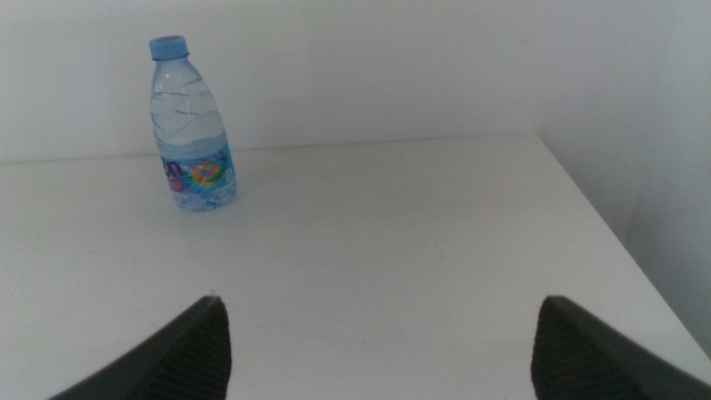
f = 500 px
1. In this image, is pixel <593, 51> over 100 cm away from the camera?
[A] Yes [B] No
[B] No
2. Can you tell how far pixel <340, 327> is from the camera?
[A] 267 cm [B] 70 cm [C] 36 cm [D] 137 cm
[C] 36 cm
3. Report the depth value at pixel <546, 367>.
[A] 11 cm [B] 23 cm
[A] 11 cm
